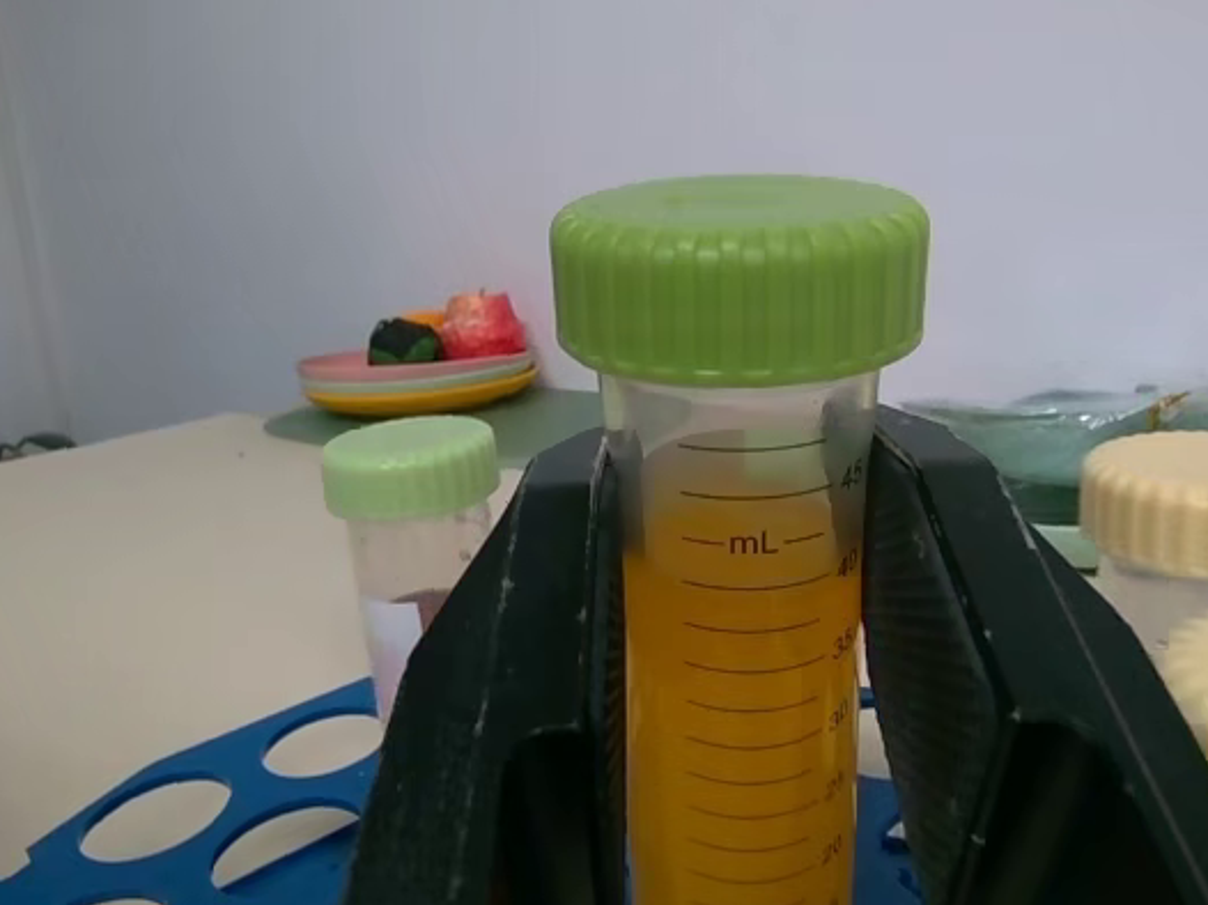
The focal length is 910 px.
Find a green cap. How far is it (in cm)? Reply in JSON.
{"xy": [724, 279], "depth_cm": 6.8}
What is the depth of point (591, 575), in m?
0.072
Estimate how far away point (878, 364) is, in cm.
7.4
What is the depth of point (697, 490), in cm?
8.1
